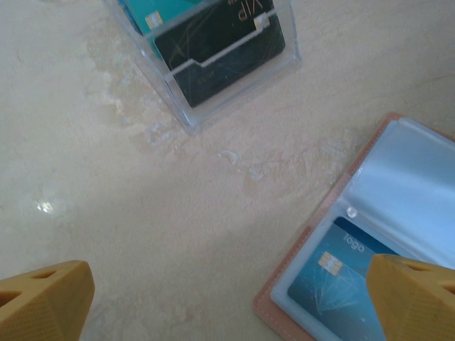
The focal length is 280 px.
A person stands in front of the camera, facing it. Which of their hands, right or left, is nearer to the card holder at 403,168?
=> Left.
If an outpainting tool extended the scene outward past the dark card at 222,24, away from the blue card at 329,287, which border would grow, right or left?
=> Left.
With image x growing to the right, if the target is the blue card at 329,287 and the gripper is at the dark card at 222,24, is the error (target x minus gripper x) negative or positive?
=> Positive.
